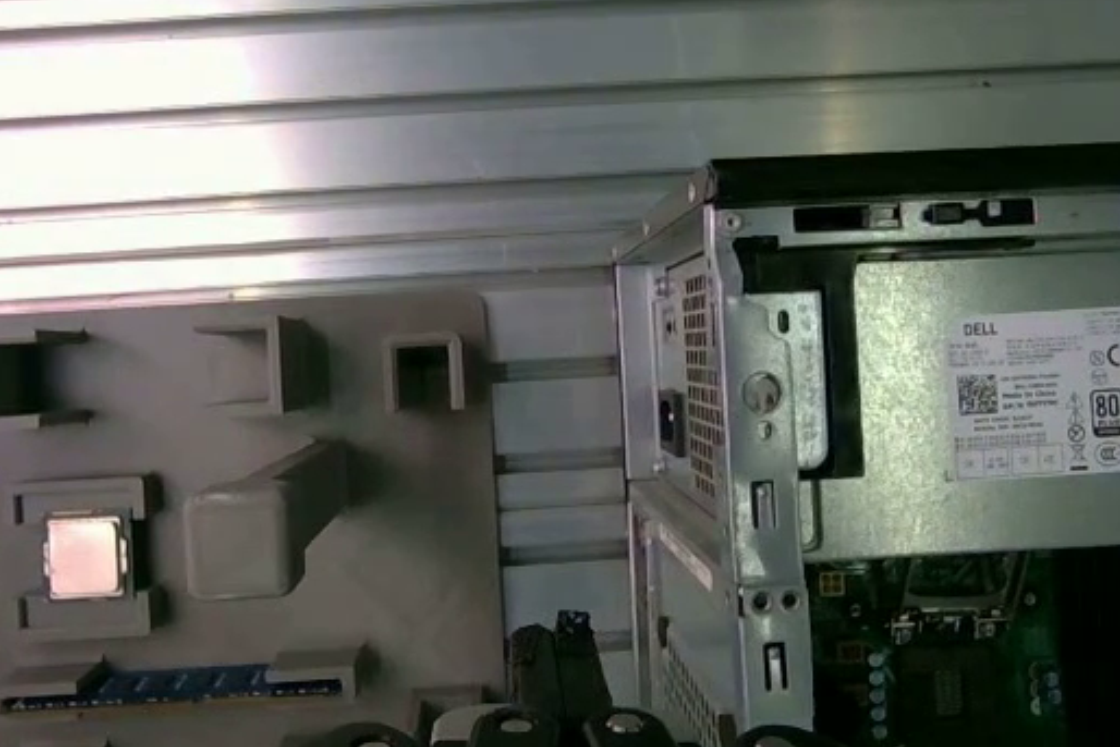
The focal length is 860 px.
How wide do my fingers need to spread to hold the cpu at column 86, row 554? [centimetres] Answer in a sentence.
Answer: To fit around the cpu at column 86, row 554, the fingers should spread 3.4 centimetres.
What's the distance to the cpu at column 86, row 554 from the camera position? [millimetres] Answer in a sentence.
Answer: The depth of the cpu at column 86, row 554 is 353 millimetres.
